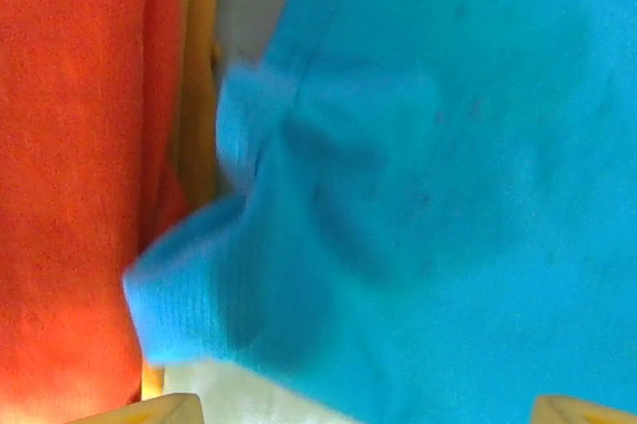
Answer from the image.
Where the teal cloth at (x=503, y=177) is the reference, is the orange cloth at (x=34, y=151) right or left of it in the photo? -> left
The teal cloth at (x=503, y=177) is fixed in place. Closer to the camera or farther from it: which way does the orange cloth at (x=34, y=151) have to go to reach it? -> farther
